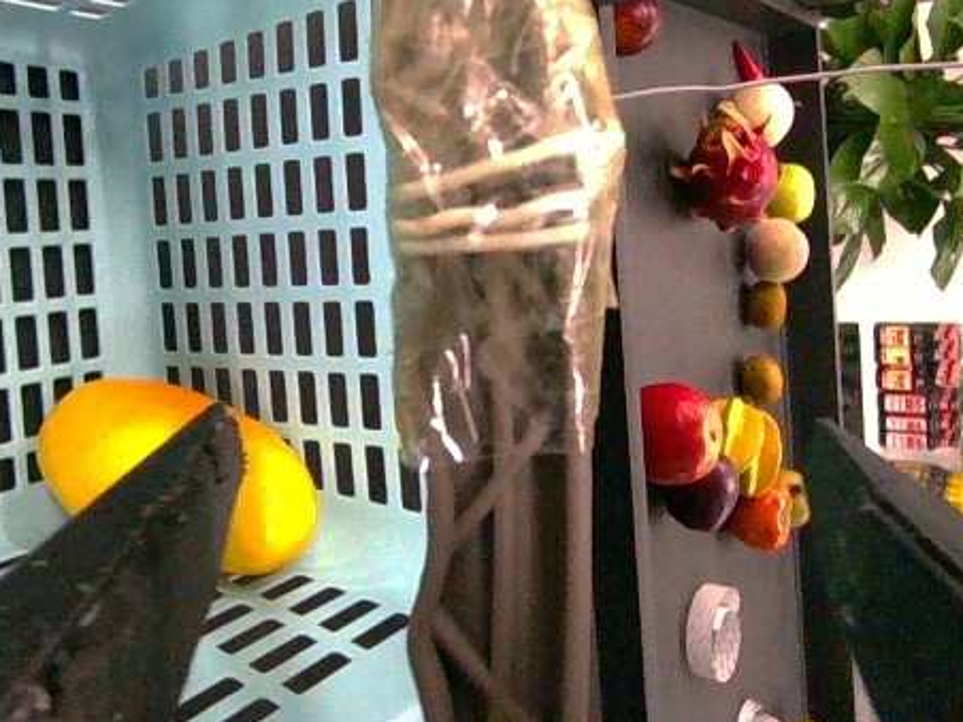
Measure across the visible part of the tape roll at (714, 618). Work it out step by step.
Physical size ≈ 10.1 cm
Edges: (713, 586), (713, 680)
Size in the image = 680 − 586 = 94 px
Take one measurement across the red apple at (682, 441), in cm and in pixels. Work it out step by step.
Physical size ≈ 9.4 cm
Edges: (682, 384), (682, 482)
Size in the image = 482 − 384 = 98 px
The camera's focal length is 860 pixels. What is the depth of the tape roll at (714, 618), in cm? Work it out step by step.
Distance from the camera = focal length × physical size / size in the image = 860 × 10.1 / 94 = 92.4 cm
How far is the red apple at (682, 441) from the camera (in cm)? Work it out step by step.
Distance from the camera = focal length × physical size / size in the image = 860 × 9.4 / 98 = 82.5 cm
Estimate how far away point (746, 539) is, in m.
1.041
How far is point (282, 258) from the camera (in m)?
0.336
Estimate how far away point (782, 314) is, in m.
1.140
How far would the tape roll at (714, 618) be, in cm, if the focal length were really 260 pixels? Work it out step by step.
Distance from the camera = focal length × physical size / size in the image = 260 × 10.1 / 94 = 27.9 cm
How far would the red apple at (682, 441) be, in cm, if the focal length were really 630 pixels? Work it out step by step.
Distance from the camera = focal length × physical size / size in the image = 630 × 9.4 / 98 = 60.4 cm
